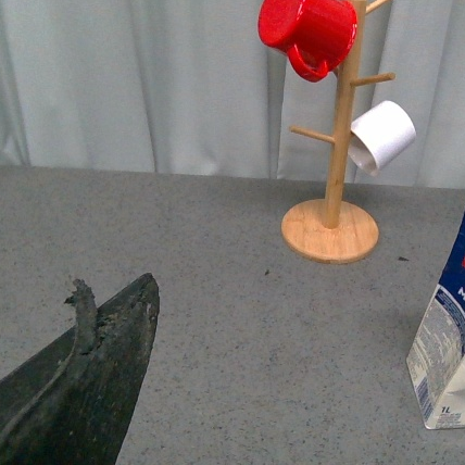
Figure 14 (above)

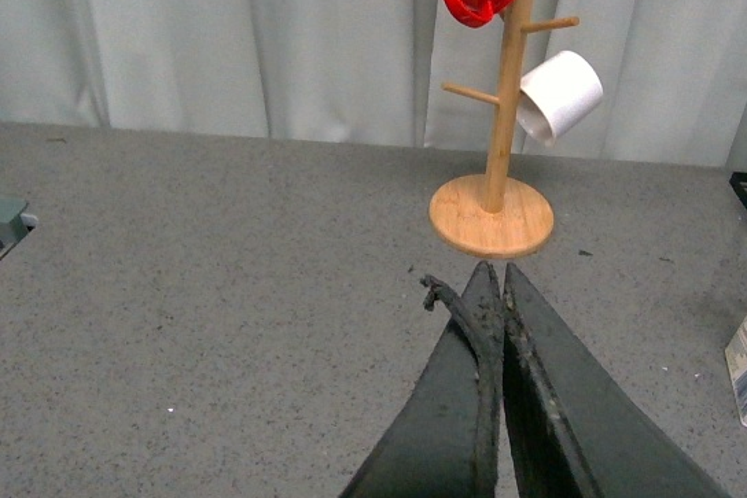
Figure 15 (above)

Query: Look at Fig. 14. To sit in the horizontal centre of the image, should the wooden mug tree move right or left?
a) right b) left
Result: b
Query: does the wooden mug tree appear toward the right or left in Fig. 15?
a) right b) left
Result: a
